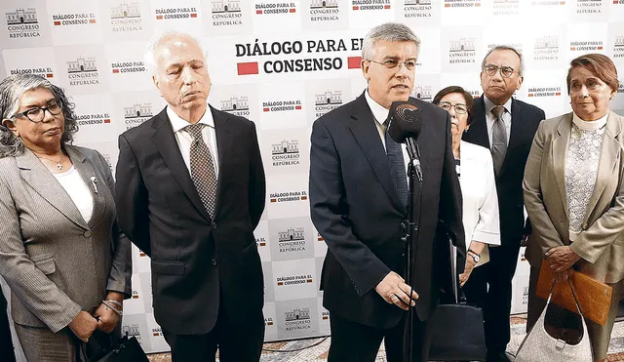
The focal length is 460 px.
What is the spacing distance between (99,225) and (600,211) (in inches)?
101

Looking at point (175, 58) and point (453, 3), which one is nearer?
point (175, 58)

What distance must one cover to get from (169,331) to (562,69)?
10.4 ft

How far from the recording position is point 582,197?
8.21ft

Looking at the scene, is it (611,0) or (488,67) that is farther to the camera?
(611,0)

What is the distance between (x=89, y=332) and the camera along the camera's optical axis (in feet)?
6.65

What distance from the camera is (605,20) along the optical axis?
3.32 m

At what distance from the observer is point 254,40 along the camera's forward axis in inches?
123

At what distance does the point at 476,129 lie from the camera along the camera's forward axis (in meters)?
2.77

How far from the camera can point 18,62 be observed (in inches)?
121

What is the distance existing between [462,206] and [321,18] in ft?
5.53

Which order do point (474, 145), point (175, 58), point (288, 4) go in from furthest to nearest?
point (288, 4), point (474, 145), point (175, 58)

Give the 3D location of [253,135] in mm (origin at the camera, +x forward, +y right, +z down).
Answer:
(2090, -270, -209)

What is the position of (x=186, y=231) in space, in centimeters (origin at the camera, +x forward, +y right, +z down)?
(189, -52, 21)

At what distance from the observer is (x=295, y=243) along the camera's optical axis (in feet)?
11.2

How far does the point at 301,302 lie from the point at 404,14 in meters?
2.24

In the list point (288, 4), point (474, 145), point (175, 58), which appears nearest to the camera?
point (175, 58)

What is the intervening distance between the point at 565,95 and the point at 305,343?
8.87ft

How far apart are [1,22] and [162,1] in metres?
1.06

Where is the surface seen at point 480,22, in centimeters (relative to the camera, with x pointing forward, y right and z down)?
(326, 120, -113)

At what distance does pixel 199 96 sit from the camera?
185 cm

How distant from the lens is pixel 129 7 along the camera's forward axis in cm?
304

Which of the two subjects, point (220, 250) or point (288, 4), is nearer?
point (220, 250)
